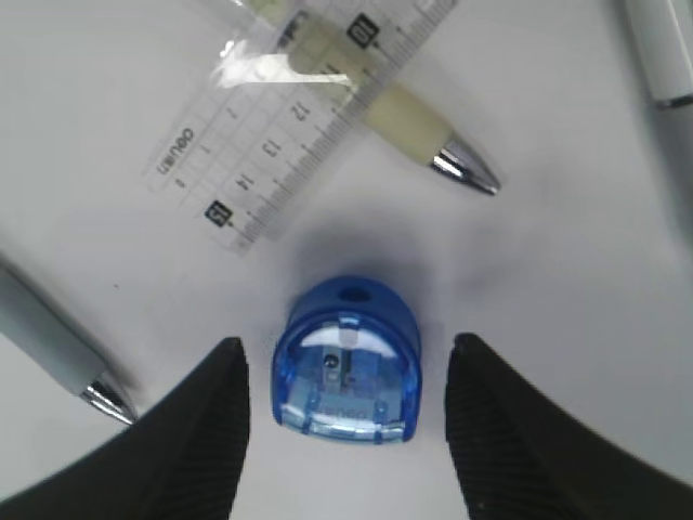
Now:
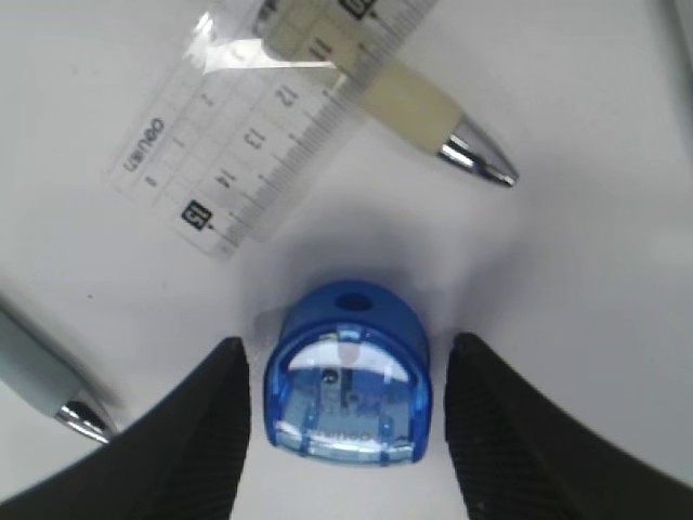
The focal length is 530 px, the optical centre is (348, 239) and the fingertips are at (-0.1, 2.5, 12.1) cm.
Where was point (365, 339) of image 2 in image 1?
[363, 326]
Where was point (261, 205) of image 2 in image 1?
[275, 206]
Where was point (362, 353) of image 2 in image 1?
[360, 338]
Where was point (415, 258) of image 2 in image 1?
[410, 256]
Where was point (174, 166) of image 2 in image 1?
[201, 170]
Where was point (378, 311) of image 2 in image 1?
[375, 302]
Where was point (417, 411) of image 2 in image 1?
[408, 393]
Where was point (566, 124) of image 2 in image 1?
[543, 140]
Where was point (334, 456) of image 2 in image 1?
[333, 434]
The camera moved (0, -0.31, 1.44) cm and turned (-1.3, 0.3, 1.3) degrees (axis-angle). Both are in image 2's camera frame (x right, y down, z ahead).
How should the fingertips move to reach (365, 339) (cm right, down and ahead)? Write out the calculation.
In image 1: (363, 326)
Lens distortion: small
With the camera's turn undone = (363, 326) rotated by (1.3, -0.3, -1.3) degrees = (362, 313)
Shift in y = 313 - 339 = -26 px
Pixels from centre = 313 - 239 = 74 px
Depth = (focal length · move down - pixels from centre · move ahead) / shift = (530 · (-0.31) - 74 · 1.44) / (-26) = (-164.3 - 106.56) / (-26) = -270.86 / (-26) = 10.4 cm
Right of the camera = (x - centre x) · depth / focal length = (365 - 348) · 10.4 / 530 = 0.3 cm
Down from the camera = (y - centre y) · depth / focal length = (339 - 239) · 10.4 / 530 = 2.0 cm
From the fingertips = (right, down, depth) - fingertips = (0.3, 2.0, 10.4) - (-0.1, 2.5, 12.1) = (0.4, -0.5, -1.7) cm
Between the fingers? maybe
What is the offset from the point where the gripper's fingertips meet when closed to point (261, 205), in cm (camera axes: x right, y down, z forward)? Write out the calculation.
In image 1: (275, 206)
Lens distortion: small
With the camera's turn undone = (275, 206) rotated by (1.3, -0.3, -1.3) degrees = (271, 196)
Shift in x = 271 - 261 = 10 px
Pixels from centre = 271 - 348 = -77 px
Depth = (focal length · move right - pixels from centre · move ahead) / shift = (530 · 0 - (-77) · 1.44) / 10 = (0 - (-110.88)) / 10 = 110.88 / 10 = 11.1 cm
Right of the camera = (x - centre x) · depth / focal length = (261 - 348) · 11.1 / 530 = -1.8 cm
Down from the camera = (y - centre y) · depth / focal length = (205 - 239) · 11.1 / 530 = -0.7 cm
From the fingertips = (right, down, depth) - fingertips = (-1.8, -0.7, 11.1) - (-0.1, 2.5, 12.1) = (-1.7, -3.2, -1.0) cm
Between the fingers? no
